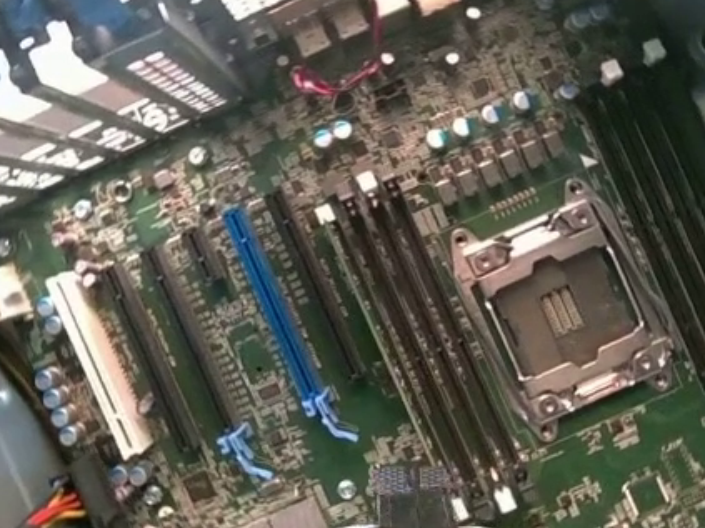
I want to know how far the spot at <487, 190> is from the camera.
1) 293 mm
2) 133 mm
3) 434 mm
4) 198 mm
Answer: 1)
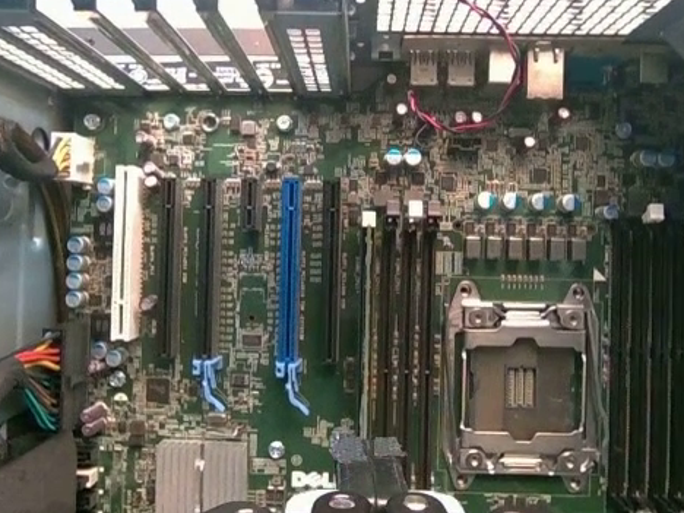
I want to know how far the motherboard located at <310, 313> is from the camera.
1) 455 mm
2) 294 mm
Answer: 2)
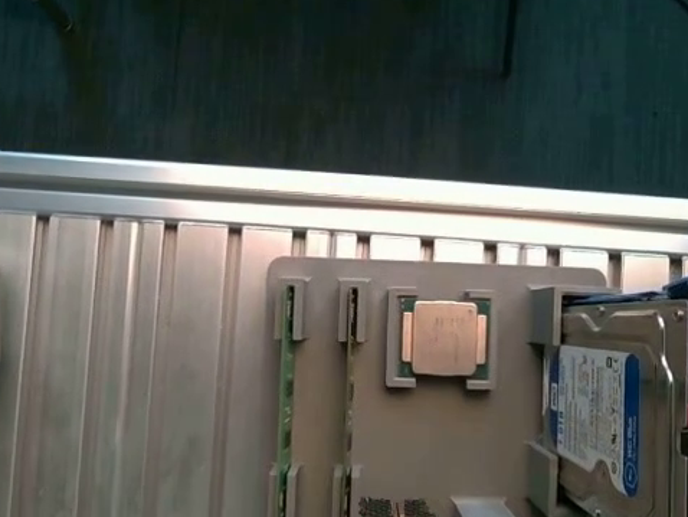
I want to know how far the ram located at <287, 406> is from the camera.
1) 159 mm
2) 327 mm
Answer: 2)
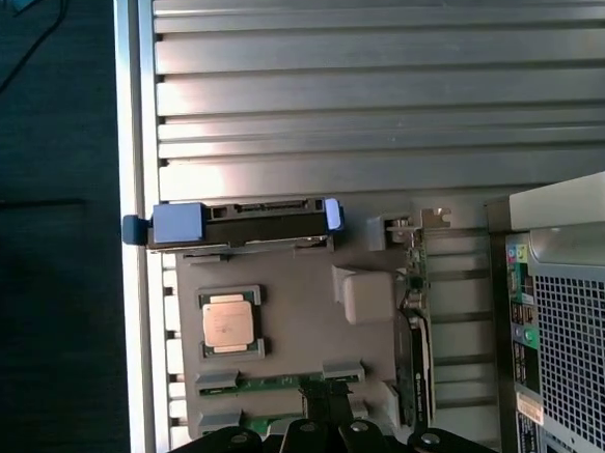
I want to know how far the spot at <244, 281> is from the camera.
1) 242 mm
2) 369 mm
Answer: 2)
